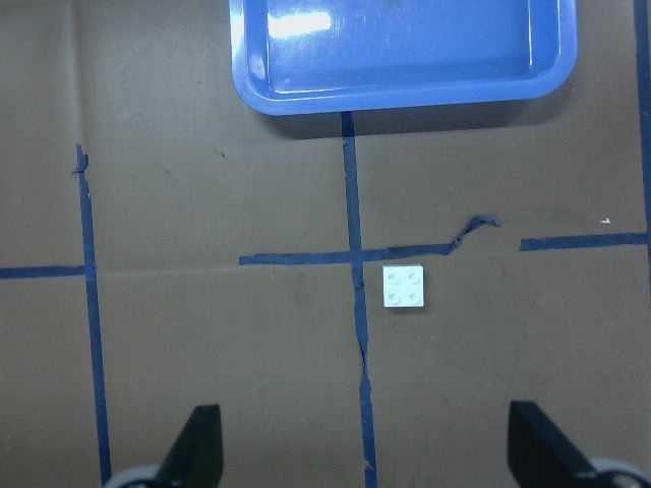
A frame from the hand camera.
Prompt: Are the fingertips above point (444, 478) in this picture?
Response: Yes.

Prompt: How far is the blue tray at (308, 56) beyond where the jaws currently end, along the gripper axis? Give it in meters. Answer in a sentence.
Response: Measured along the approach axis, the fingertips are short of the blue tray at (308, 56) by 0.26 meters.

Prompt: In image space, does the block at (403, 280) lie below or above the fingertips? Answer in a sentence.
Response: The block at (403, 280) appears above the fingertips in the 2D image.

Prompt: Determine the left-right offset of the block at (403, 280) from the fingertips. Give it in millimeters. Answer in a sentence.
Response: The horizontal offset in the image from the tool tip to the block at (403, 280) is 48 millimeters to the right.

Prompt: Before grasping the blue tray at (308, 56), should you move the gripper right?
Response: no

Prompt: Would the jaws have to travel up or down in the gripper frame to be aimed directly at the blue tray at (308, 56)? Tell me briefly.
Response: You'd move up.

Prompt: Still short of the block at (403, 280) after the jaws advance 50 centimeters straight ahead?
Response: no

